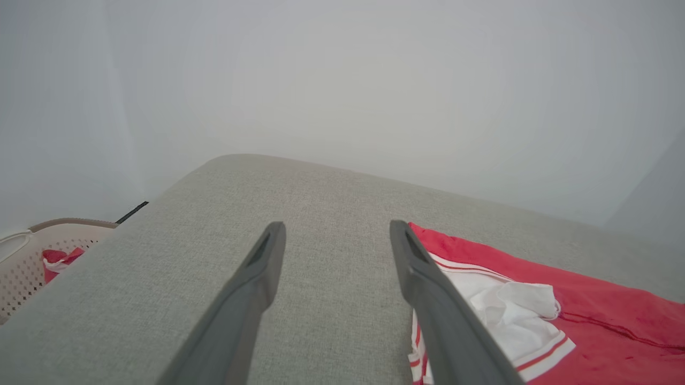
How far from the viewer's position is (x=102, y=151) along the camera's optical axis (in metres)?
0.64

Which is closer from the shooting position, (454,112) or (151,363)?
(151,363)

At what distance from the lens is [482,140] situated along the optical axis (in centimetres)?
61.2

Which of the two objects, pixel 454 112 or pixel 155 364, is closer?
pixel 155 364

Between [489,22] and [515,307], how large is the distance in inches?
19.46

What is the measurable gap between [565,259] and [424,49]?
43.0cm

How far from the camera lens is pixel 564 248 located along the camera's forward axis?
1.090ft

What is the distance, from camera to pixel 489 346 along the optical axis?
2.16 inches

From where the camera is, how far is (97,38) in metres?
0.53

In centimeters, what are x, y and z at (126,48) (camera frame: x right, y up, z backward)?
(-48.0, 31.1, -56.4)

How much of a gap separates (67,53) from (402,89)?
0.68 m

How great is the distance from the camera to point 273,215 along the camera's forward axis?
0.33 m

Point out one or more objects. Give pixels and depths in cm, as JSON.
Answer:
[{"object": "sleeve", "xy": [514, 310], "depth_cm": 23.9}]

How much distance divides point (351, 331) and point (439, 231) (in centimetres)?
16.9

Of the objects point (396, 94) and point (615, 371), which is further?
point (396, 94)

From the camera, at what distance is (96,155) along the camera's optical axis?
24.59 inches

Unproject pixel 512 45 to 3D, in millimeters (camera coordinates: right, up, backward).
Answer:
(331, 275, -496)

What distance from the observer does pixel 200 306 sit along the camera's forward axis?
0.22 m
